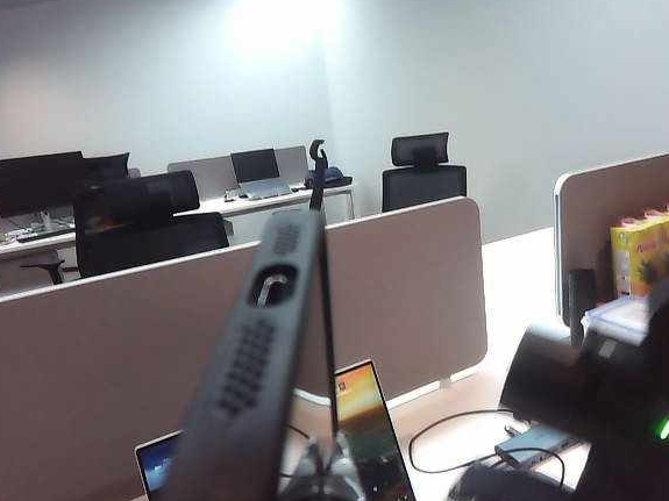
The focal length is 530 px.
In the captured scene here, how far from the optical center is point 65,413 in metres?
0.683

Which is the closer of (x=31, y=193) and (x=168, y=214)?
(x=168, y=214)

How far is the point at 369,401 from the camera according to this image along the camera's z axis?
2.237 feet

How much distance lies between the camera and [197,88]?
4690 mm

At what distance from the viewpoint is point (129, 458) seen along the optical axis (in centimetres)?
72.6

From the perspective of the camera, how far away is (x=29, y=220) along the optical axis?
393.1cm

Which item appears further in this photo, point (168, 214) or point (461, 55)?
point (461, 55)

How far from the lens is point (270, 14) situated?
15.718 feet

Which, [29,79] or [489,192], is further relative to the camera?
[29,79]

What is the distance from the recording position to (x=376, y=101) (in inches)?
169.42

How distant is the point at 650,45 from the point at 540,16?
0.649 m

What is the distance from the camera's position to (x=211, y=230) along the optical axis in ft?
6.627

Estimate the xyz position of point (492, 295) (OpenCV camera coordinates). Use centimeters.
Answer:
(42.7, 12.2, 140.7)

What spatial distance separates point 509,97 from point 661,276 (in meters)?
2.202

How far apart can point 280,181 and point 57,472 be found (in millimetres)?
3726

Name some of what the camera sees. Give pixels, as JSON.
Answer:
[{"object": "flat black phone", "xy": [258, 358]}]

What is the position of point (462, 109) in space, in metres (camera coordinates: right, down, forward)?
(0.825, -0.907, 3.383)

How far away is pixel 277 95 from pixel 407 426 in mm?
4482
